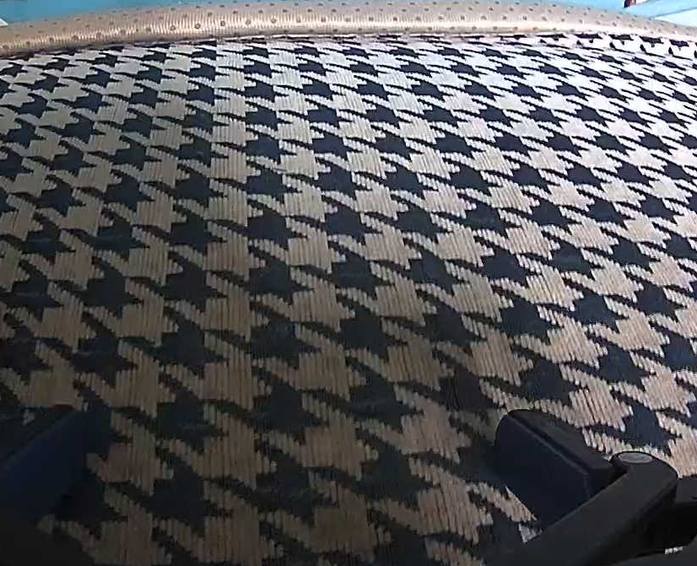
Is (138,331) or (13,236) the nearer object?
(138,331)

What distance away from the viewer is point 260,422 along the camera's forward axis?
15.6cm

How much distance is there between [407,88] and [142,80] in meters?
0.122

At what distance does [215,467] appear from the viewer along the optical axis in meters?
0.146

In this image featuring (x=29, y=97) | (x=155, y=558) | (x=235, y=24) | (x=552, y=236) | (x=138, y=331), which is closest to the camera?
(x=155, y=558)

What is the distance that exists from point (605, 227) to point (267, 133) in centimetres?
13.5

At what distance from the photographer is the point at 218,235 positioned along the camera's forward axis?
0.200 meters

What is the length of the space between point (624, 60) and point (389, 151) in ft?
0.621

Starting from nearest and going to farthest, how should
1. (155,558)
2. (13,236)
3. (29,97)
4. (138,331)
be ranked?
1. (155,558)
2. (138,331)
3. (13,236)
4. (29,97)

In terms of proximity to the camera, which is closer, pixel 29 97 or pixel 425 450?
pixel 425 450

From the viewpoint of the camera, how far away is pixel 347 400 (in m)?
0.162

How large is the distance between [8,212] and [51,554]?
172mm

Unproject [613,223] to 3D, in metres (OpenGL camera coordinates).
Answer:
(0.100, 0.021, -0.221)

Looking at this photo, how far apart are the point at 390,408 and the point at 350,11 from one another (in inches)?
9.56

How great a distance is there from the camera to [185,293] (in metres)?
0.183

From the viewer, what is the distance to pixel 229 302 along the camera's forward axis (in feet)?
0.596

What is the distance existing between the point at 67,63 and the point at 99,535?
0.240 metres

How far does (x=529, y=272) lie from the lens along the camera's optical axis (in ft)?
0.661

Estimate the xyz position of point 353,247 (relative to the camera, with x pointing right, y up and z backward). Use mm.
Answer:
(2, 11, -202)

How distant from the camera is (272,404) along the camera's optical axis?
0.525 ft

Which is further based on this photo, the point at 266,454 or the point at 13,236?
the point at 13,236

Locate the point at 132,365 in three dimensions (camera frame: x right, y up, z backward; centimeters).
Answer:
(-5.8, -2.3, -16.3)

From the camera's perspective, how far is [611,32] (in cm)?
35.1
